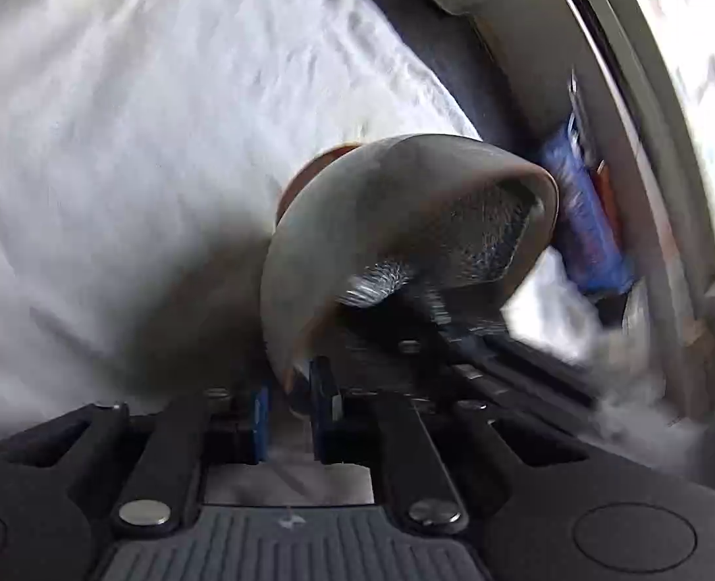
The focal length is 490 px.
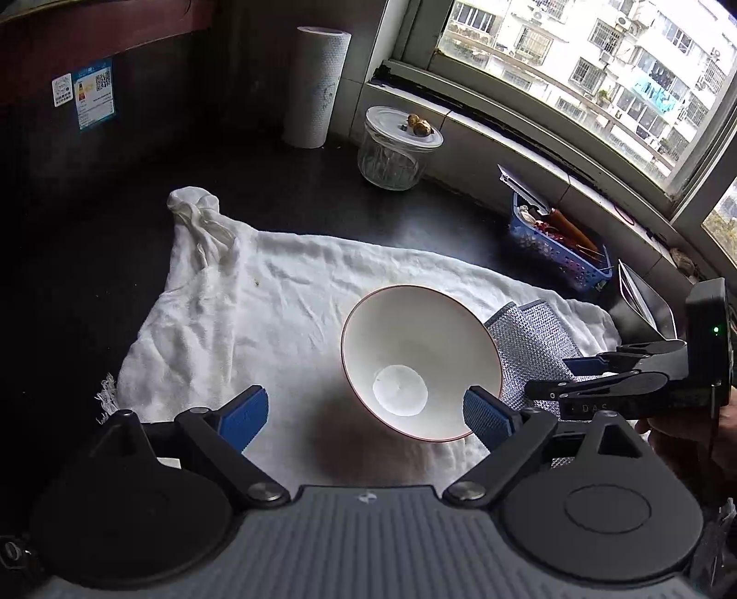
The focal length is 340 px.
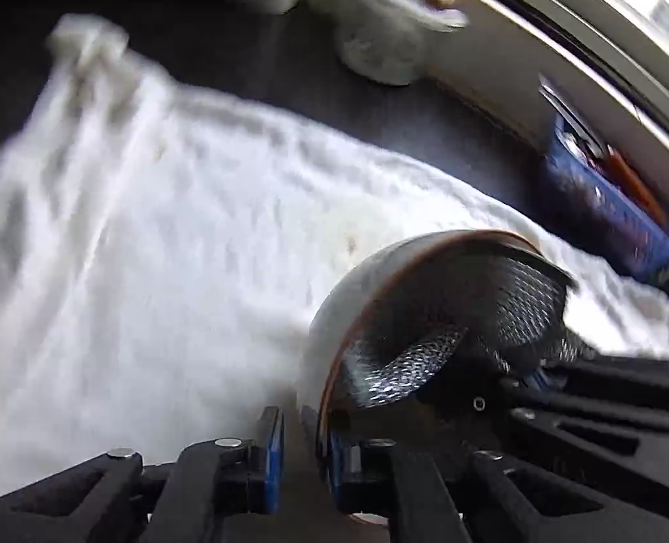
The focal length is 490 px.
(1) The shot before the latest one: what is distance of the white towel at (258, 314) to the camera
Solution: 0.278 m
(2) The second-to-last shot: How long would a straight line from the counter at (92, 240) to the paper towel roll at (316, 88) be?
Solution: 0.334 m
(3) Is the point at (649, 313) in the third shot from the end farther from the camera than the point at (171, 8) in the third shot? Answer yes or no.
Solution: yes
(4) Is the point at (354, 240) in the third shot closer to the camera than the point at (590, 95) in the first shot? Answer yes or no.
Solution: yes
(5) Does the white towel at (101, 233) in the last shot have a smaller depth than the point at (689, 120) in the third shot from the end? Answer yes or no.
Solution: yes
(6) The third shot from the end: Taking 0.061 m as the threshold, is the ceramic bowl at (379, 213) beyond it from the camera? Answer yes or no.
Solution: yes
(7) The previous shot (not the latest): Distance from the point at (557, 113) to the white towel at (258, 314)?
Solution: 0.530 m
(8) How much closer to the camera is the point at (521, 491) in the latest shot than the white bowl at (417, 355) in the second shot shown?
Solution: 0.188 m
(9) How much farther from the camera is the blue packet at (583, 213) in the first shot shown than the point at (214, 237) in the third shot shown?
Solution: 0.165 m
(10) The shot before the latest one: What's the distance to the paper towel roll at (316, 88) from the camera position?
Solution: 0.390 m
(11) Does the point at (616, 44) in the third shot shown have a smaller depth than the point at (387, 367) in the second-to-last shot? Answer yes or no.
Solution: no
